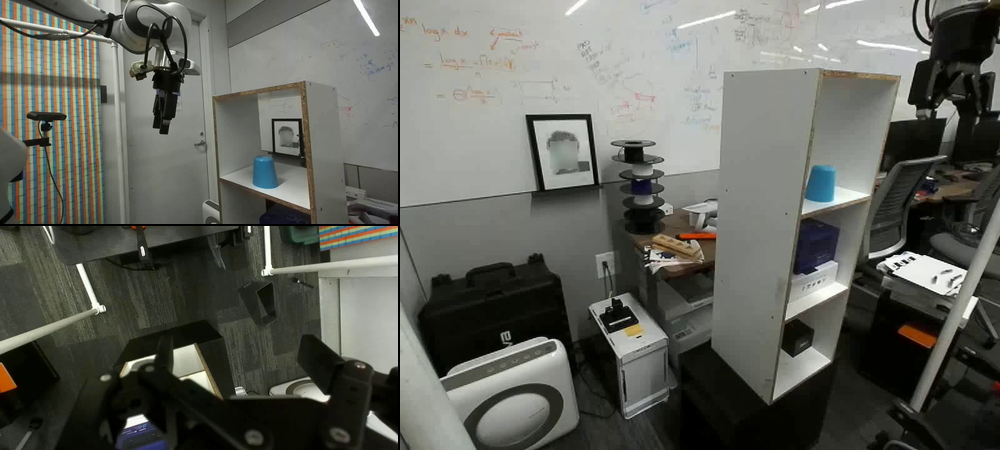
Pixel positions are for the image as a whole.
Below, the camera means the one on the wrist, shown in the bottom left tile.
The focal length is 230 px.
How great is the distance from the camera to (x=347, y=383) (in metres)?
0.091

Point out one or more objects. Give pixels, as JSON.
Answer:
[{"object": "open dark box", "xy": [250, 299]}]

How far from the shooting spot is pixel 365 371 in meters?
0.108

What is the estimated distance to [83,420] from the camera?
0.268ft

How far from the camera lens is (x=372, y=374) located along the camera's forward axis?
0.106 meters

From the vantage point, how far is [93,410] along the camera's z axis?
8.6 centimetres

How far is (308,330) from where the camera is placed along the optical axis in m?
1.334

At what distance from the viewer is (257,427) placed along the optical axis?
0.070 meters

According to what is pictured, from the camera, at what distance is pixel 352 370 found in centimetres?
10.9
